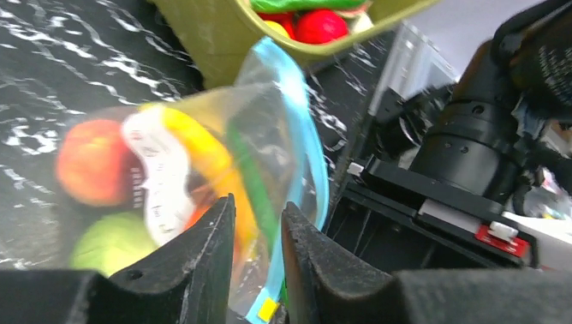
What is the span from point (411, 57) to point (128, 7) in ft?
1.70

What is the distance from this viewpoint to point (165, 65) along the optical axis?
1.499 feet

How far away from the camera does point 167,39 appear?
47.0cm

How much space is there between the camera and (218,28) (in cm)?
37.5

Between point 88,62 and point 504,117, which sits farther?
point 88,62

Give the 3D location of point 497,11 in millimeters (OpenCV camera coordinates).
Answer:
(372, -266, 674)

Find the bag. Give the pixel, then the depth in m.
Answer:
[187,166], 0.265 m

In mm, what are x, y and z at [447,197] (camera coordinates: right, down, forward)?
(80, 18, 189)

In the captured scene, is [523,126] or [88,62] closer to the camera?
[523,126]

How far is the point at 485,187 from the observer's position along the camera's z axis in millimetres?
199

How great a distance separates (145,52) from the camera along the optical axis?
0.45 m

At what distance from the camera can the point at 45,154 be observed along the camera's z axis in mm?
357

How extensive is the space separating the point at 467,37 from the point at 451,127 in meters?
0.62

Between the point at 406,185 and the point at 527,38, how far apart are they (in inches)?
3.84

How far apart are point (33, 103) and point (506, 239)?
1.380 ft

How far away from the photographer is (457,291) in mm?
34

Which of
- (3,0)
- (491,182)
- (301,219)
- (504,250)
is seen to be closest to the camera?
(301,219)

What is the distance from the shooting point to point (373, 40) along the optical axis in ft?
2.26
